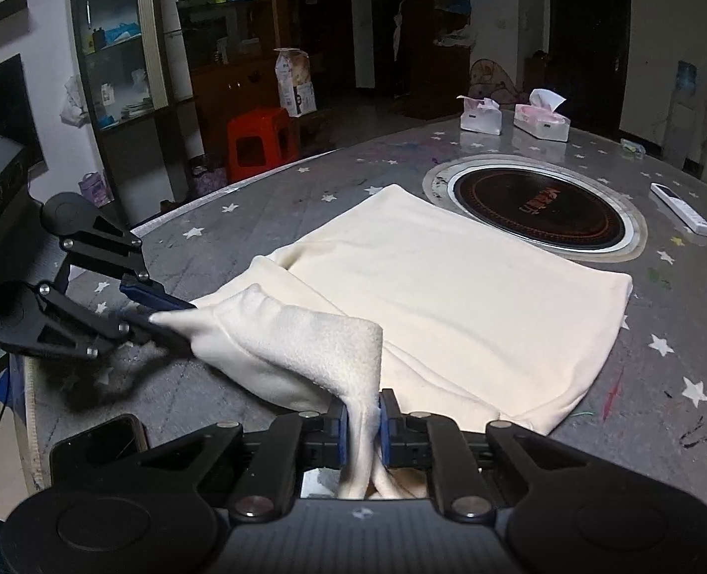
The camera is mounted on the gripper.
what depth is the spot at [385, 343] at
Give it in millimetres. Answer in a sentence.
Along the camera's viewing axis, the spot at [385, 343] is 239 millimeters out.

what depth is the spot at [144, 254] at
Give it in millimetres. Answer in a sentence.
Along the camera's viewing axis, the spot at [144, 254] is 374 millimeters out.

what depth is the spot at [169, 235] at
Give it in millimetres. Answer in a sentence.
Along the camera's viewing axis, the spot at [169, 235] is 401 millimeters out.

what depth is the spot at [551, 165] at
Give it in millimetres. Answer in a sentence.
Along the camera's viewing axis, the spot at [551, 165] is 548 millimeters out.

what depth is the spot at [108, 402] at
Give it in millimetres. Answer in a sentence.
Along the camera's viewing axis, the spot at [108, 402] is 214 millimeters out.

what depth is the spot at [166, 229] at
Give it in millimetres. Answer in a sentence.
Along the camera's viewing axis, the spot at [166, 229] is 416 millimeters out.

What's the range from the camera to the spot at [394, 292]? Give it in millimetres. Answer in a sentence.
The spot at [394, 292] has a depth from the camera of 283 millimeters.

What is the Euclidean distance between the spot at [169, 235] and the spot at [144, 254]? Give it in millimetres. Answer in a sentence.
distance from the spot at [169, 235] to the spot at [144, 254] is roughly 41 millimeters

